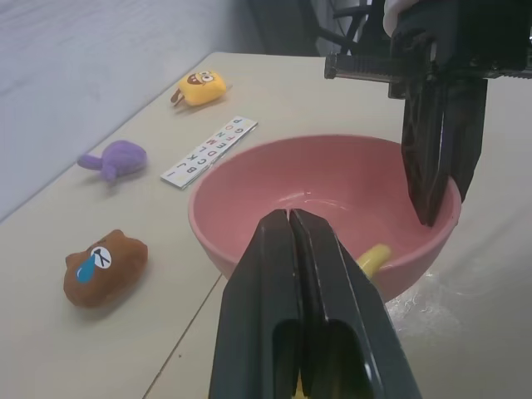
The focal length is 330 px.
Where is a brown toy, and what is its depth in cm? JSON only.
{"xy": [100, 273], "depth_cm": 35.7}
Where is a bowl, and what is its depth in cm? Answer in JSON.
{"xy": [346, 179], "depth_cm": 22.1}
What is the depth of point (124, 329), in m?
0.353
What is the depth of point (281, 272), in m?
0.063
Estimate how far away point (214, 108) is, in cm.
66.9
